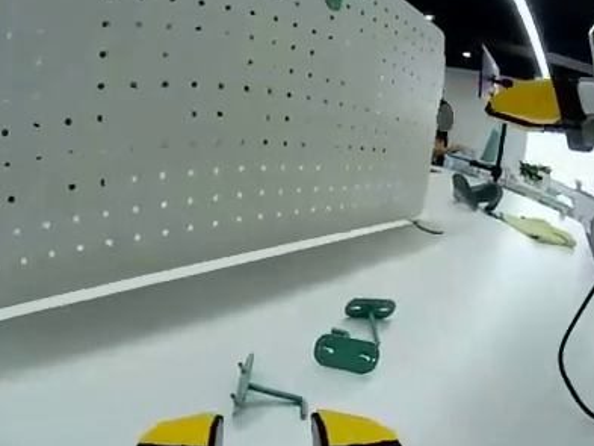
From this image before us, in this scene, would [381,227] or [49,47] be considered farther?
[381,227]

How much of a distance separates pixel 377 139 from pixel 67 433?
45.2 cm

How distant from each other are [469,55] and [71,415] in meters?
6.284

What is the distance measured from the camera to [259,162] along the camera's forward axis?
311mm

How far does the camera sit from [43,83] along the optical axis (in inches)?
6.29

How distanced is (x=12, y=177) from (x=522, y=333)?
1.573 feet

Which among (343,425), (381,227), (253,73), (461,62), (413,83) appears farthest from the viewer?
(461,62)

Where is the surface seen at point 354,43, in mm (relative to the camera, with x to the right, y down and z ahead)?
(74, -219, 341)

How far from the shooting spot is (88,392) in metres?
0.143

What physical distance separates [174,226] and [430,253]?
0.349 metres

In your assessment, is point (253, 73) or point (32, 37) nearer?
point (32, 37)

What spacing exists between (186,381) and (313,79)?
12.08 inches

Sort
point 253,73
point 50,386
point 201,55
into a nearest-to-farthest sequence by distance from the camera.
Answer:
point 50,386, point 201,55, point 253,73

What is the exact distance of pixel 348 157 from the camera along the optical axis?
396mm

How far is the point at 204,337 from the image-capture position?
21.4 centimetres

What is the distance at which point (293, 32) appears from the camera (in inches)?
11.24

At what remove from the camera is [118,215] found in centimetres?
23.3

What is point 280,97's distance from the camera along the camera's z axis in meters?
0.302

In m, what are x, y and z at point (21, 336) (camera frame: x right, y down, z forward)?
(-0.212, 0.081, 0.167)

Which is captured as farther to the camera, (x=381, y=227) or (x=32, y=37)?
(x=381, y=227)

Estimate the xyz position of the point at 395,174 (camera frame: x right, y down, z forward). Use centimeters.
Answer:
(15.4, -7.8, 48.2)

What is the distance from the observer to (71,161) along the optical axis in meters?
0.194
